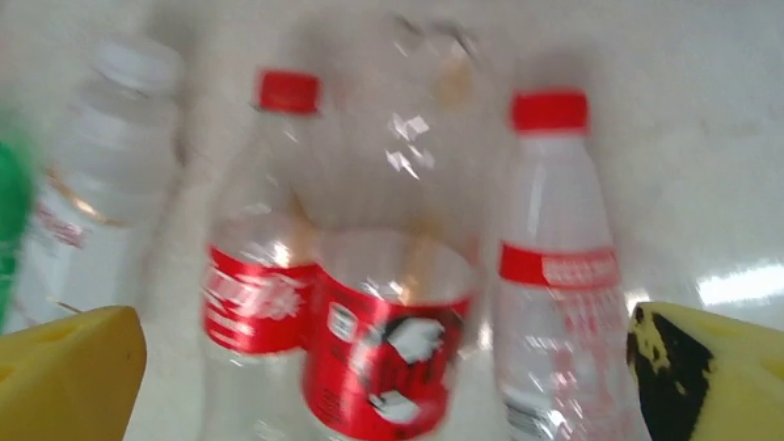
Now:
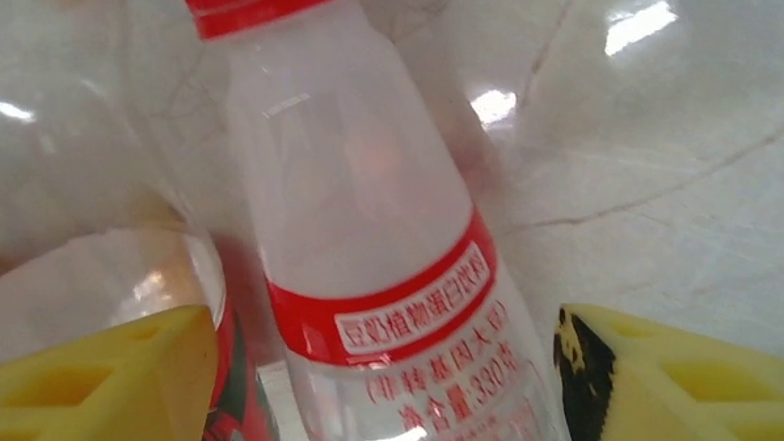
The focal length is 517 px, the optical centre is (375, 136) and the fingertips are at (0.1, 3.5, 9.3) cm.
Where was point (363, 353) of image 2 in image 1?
[552, 280]
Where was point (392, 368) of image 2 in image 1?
[565, 293]
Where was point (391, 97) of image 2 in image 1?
[587, 180]
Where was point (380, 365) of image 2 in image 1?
[558, 290]
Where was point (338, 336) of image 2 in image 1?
[543, 270]
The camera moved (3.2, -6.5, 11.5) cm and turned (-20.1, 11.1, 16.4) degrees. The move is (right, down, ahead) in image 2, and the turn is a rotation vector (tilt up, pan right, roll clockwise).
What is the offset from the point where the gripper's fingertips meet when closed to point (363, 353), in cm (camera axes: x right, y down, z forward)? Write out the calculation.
Same point in image 1: (552, 280)
Lens distortion: small
Corrected for the turn = (552, 280) rotated by (20.1, -11.1, -16.4) degrees = (450, 56)
Parallax in y = 56 - 353 = -297 px
Pixels from centre = 56 - 136 = -80 px
Depth = (focal length × move down - pixels from centre × move ahead) / parallax = (517 × (-6.5) - (-80) × 11.5) / (-297) = (-3360.5 - (-920)) / (-297) = -2440.5 / (-297) = 8.2 cm
Right of the camera = (x - centre x) × depth / focal length = (363 - 375) × 8.2 / 517 = -0.2 cm
Down from the camera = (y - centre y) × depth / focal length = (353 - 136) × 8.2 / 517 = 3.4 cm
From the fingertips = (right, down, depth) - fingertips = (-0.2, 3.4, 8.2) - (0.1, 3.5, 9.3) = (-0.3, -0.1, -1.1) cm
Is that point where the fingertips would close? yes
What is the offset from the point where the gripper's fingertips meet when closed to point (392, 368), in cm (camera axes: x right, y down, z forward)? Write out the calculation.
Same point in image 1: (565, 293)
Lens distortion: small
Corrected for the turn = (565, 293) rotated by (20.1, -11.1, -16.4) degrees = (463, 64)
Parallax in y = 64 - 368 = -304 px
Pixels from centre = 64 - 136 = -72 px
Depth = (focal length × move down - pixels from centre × move ahead) / parallax = (517 × (-6.5) - (-72) × 11.5) / (-304) = (-3360.5 - (-828)) / (-304) = -2532.5 / (-304) = 8.3 cm
Right of the camera = (x - centre x) × depth / focal length = (392 - 375) × 8.3 / 517 = 0.3 cm
Down from the camera = (y - centre y) × depth / focal length = (368 - 136) × 8.3 / 517 = 3.7 cm
From the fingertips = (right, down, depth) - fingertips = (0.3, 3.7, 8.3) - (0.1, 3.5, 9.3) = (0.2, 0.2, -1.0) cm
Is that point where the fingertips would close? yes
